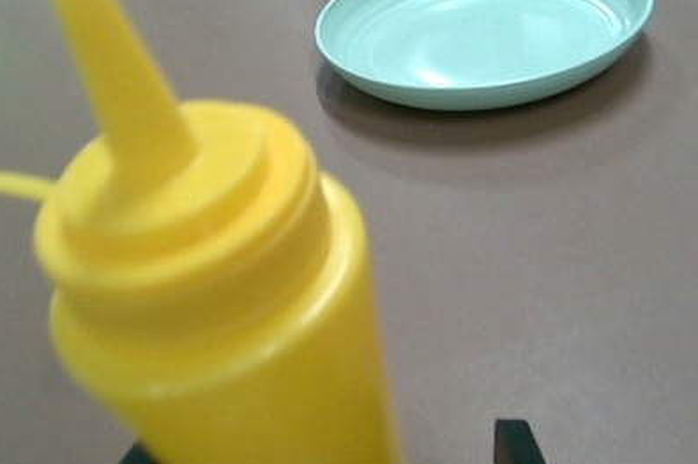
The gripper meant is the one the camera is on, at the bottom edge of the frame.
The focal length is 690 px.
sideways and up-down fingertip shift to the bottle located at x=228, y=337 ... left 1 centimetre, then up 5 centimetres
camera-to-bottle located at x=228, y=337 distance ... 8 centimetres
